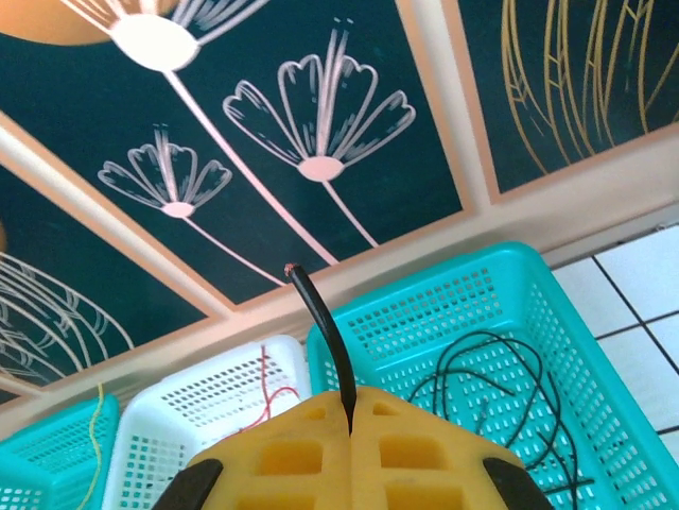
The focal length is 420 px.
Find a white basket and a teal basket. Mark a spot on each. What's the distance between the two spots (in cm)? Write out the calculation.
White basket: at (202, 404), depth ≈ 55.5 cm
Teal basket: at (501, 291), depth ≈ 46.5 cm
Offset across the image ≈ 39.5 cm
Depth offset = 55.5 - 46.5 = 9.0 cm
Total distance = √(offset across the image² + depth offset²) = √(39.5² + 9.0²) = 40.5 cm
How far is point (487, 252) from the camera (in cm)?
43.7
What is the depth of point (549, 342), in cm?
41.8
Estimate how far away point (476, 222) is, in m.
0.491
